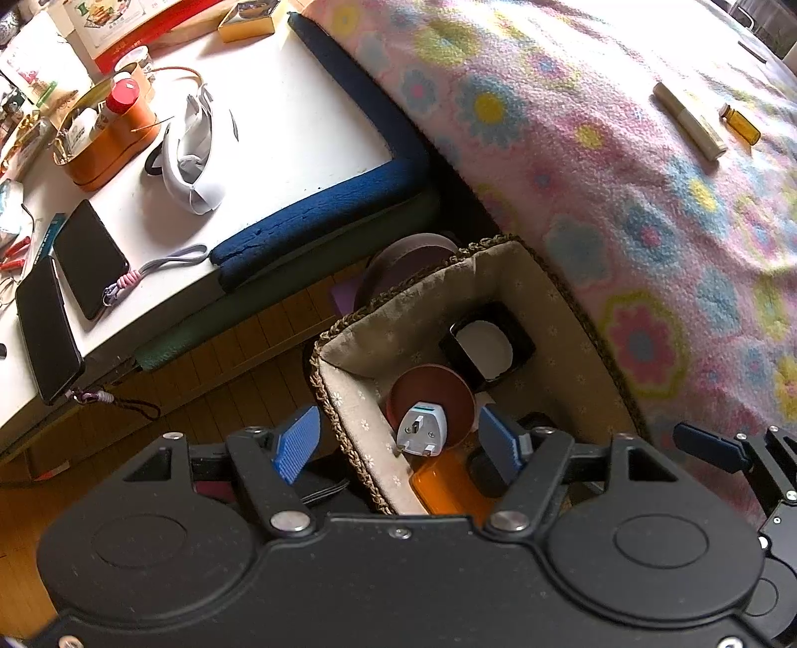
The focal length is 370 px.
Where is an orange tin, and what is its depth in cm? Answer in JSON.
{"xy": [110, 140], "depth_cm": 28.6}
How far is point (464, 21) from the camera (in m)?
0.270
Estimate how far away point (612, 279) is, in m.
0.230
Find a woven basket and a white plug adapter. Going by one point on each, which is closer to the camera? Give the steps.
Woven basket: at (344, 344), depth ≈ 25.4 cm
White plug adapter: at (422, 430), depth ≈ 28.4 cm
Compare the depths: 25.4 < 28.4
Closer: woven basket
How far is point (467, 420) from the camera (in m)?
0.295
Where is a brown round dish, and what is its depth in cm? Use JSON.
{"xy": [434, 399], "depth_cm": 30.5}
